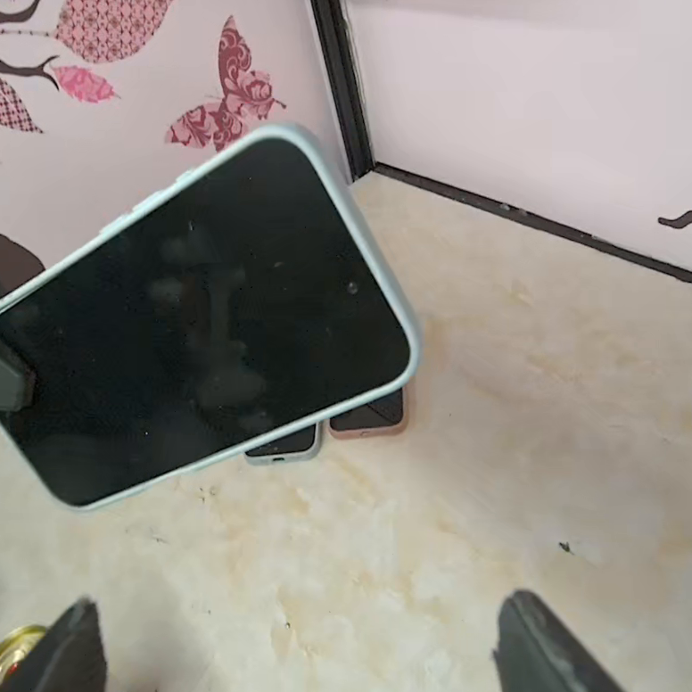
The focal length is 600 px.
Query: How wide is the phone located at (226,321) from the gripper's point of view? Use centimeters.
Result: 7.5 centimeters
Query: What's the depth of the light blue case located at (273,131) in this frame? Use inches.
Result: 5.8 inches
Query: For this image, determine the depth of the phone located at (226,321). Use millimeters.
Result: 171 millimeters
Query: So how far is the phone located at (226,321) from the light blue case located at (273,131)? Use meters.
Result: 0.052 meters
